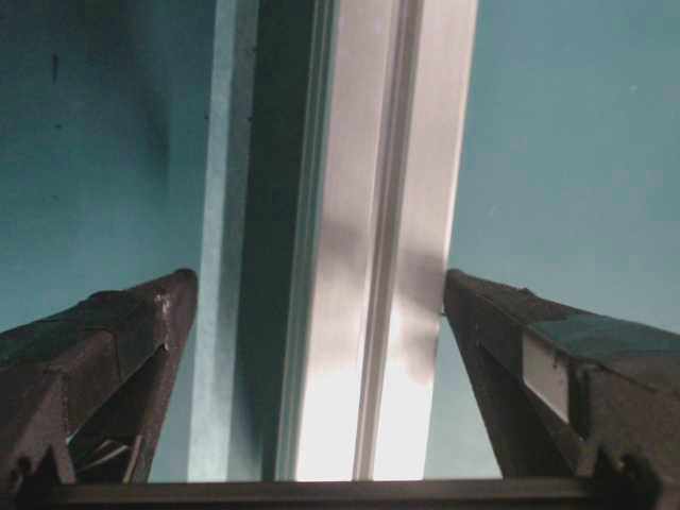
Could you estimate how far the tape strip at pixel 218,244 is from the camera, in centimeters?
=> ~19.2 cm
Can you tell how far point 34,193 is from the camera, in centimeters?
=> ~18.4 cm
Give me the range from the camera to point 672,320. (in centimeters)
=> ~20.3 cm
